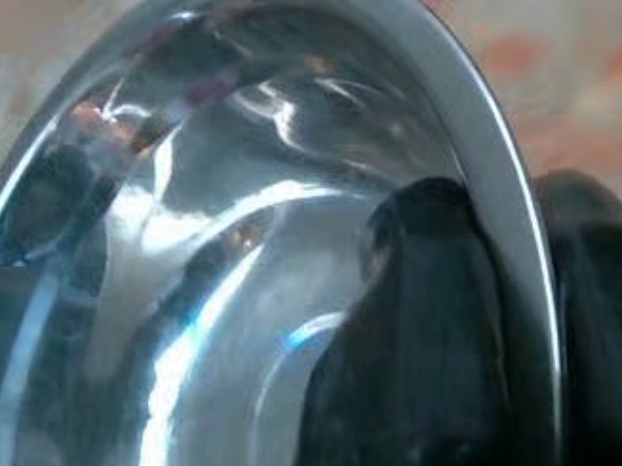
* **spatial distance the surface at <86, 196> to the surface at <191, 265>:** 0.026 metres
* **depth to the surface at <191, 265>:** 0.165 metres
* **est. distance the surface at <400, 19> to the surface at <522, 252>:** 0.036 metres
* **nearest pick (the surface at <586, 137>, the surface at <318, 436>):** the surface at <318, 436>
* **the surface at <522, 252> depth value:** 0.068 metres
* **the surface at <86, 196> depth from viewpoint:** 0.165 metres
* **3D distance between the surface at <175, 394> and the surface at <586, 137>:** 0.110 metres
